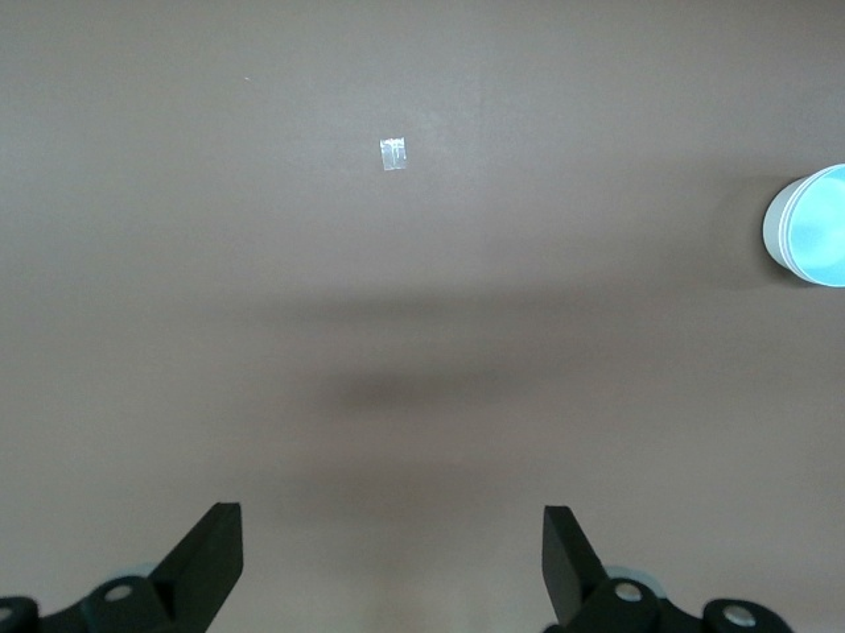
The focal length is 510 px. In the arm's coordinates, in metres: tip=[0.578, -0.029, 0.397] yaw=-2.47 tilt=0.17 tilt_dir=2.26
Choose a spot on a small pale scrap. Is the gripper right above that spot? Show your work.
Small pale scrap: pixel (394, 158)
Where the gripper would land: (415, 285)
Offset right in the picture: about -0.018 m
Offset up in the picture: about 0.130 m
Picture right, in the arm's axes = (cos(yaw), sin(yaw)) = (cos(-2.47), sin(-2.47)) = (-0.783, -0.622)
Picture up, in the arm's axes = (-sin(yaw), cos(yaw)) = (0.622, -0.783)
Move = offset right * picture right + offset up * picture up = -0.018 * (-0.783, -0.622) + 0.130 * (0.622, -0.783) = (0.095, -0.091) m
New position = tip + move = (0.578, -0.029) + (0.095, -0.091) = (0.673, -0.120) m
Distance to move = sqrt(0.095^2 + (-0.091)^2) = 0.132 m
Lined up (within 0.02 m)? 0.132 >= 0.02, so no
